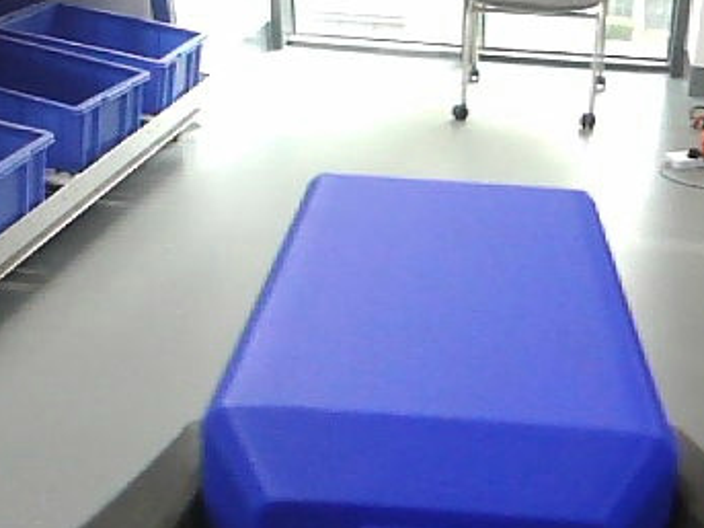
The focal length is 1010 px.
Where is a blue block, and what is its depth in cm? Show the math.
Position in the image: (440, 401)
Edge pixels: (202, 472), (678, 472)
Apparent size = 678 − 202 = 476 px
True size ≈ 4.6 cm
Distance = focal length × true size / apparent size = 1010 × 4.6 / 476 = 9.8 cm
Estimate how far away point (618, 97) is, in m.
3.727
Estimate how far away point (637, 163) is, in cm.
312.7
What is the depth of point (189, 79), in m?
2.927
